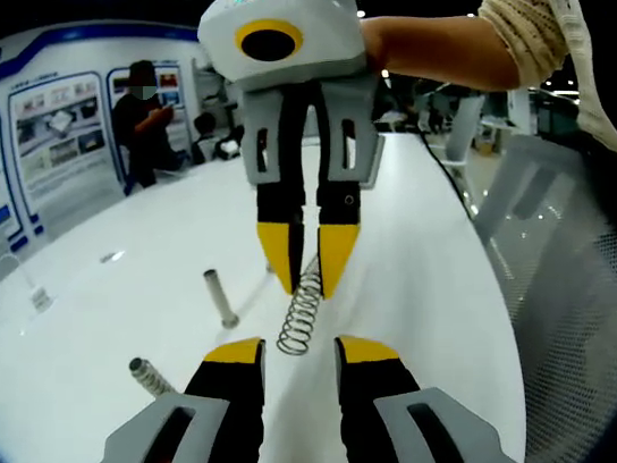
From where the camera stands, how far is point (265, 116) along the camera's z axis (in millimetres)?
127

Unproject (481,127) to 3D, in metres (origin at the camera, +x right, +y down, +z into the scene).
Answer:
(3.601, -2.085, 3.680)

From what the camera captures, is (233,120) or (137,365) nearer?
(137,365)

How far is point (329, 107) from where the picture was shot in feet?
0.381

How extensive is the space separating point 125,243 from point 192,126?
254.9 centimetres

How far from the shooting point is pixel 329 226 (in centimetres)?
12.3

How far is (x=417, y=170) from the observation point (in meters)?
0.569

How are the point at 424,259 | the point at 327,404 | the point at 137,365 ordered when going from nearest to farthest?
the point at 137,365
the point at 327,404
the point at 424,259

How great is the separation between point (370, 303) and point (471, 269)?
4.88 inches

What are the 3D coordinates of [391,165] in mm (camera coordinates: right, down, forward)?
(241, -188, 646)

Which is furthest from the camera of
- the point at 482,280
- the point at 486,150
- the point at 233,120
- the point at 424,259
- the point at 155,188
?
the point at 486,150

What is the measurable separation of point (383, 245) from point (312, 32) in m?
0.252

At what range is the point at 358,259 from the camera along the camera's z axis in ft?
0.883

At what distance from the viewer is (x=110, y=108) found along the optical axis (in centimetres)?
137.0

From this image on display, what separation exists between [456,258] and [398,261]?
2.81 inches

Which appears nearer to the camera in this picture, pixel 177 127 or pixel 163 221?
pixel 163 221

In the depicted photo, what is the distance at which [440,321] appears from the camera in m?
0.169

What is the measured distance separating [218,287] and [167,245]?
249 mm

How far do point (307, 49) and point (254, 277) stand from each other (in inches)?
9.03

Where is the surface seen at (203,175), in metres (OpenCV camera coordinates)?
(-0.437, -0.234, 0.921)

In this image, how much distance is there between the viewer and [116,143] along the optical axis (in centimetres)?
153.0

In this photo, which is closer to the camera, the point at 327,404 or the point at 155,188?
the point at 327,404

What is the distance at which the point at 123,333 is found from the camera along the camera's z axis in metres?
0.183
